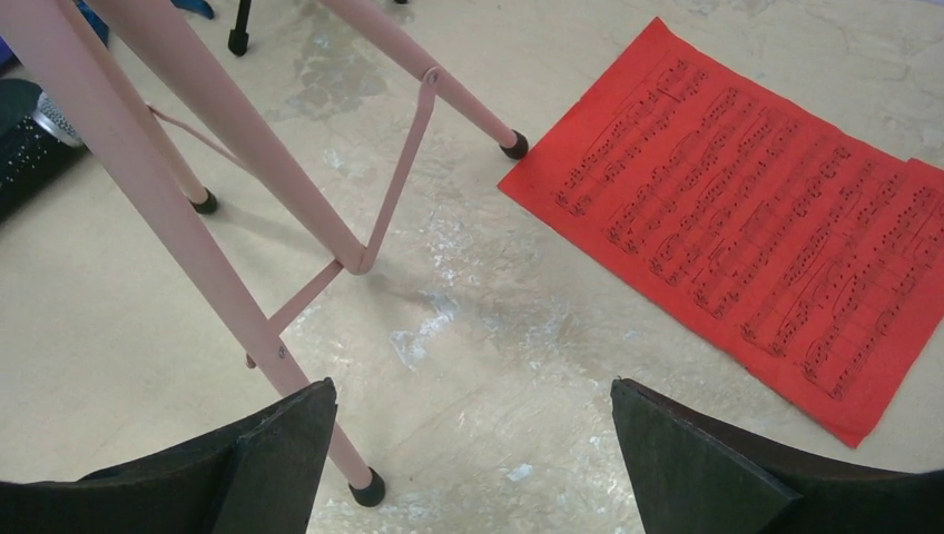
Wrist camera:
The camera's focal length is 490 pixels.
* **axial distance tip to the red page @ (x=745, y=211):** 20.7 centimetres
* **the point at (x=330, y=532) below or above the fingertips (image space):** below
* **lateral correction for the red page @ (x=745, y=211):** right
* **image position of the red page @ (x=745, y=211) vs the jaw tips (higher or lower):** higher
